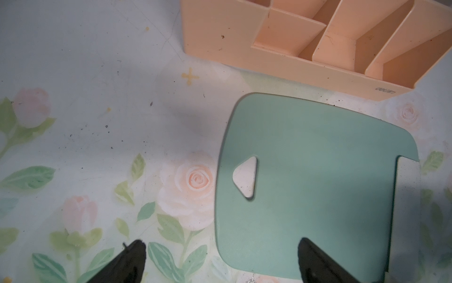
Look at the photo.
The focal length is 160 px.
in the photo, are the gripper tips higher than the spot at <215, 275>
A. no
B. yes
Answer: B. yes
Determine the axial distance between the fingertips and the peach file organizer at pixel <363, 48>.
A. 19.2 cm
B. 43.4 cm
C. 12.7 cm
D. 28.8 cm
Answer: A. 19.2 cm
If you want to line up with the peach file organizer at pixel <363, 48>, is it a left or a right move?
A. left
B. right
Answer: B. right
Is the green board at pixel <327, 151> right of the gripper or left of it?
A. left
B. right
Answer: B. right
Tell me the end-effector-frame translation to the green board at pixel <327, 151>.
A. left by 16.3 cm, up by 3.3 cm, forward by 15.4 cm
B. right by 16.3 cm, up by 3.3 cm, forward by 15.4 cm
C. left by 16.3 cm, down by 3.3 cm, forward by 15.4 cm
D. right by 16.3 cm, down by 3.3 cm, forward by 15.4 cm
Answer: D. right by 16.3 cm, down by 3.3 cm, forward by 15.4 cm
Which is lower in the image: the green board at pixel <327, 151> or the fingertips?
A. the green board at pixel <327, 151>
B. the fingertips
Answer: B. the fingertips
